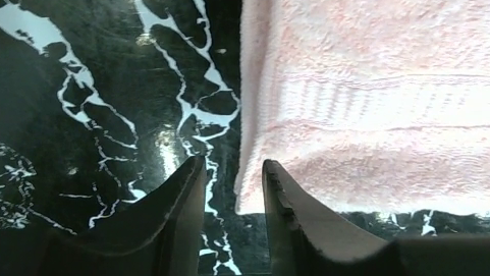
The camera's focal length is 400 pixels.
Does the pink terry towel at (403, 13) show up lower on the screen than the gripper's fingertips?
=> No
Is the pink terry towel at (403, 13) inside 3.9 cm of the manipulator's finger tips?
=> No
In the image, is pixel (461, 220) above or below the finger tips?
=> Below
